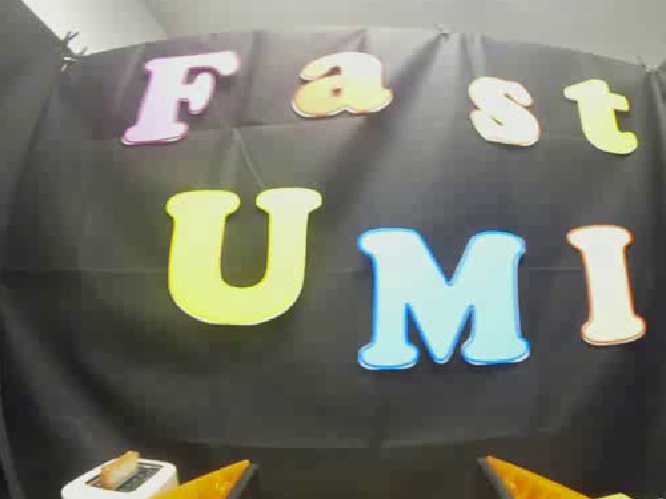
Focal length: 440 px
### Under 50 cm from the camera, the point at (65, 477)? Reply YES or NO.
NO.

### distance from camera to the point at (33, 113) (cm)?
I'd estimate 95.1 cm.

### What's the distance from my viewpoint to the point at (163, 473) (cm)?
It's roughly 55.4 cm from the lens.

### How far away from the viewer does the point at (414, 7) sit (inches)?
I'd say 72.5 in.

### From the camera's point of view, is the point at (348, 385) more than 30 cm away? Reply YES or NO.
YES.

